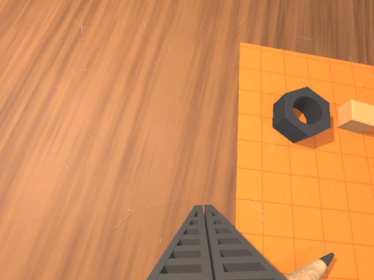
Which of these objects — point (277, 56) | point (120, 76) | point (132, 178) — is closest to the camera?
point (132, 178)

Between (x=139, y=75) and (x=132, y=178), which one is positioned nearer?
(x=132, y=178)

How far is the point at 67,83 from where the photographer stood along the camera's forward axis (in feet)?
0.51

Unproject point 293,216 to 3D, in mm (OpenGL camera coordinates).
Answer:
(68, -49, -146)

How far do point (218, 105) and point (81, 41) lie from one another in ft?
0.36

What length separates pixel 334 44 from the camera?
0.654 feet

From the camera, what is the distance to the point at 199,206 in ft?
0.42

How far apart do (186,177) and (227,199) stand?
1.15 inches

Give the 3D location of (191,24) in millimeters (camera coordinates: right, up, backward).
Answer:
(4, 94, -186)

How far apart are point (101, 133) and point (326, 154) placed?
0.512 feet

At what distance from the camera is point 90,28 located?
17.1cm

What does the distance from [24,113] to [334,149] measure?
0.21 meters

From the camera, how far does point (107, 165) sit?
0.463 feet

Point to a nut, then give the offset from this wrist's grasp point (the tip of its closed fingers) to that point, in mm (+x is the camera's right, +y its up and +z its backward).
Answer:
(307, 108), offset (78, 66, -34)

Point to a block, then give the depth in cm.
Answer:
[355,116], 15.8 cm

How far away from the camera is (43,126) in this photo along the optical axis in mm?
144

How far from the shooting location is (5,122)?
142 millimetres

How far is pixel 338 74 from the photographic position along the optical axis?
188 mm

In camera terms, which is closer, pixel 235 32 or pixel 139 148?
pixel 139 148
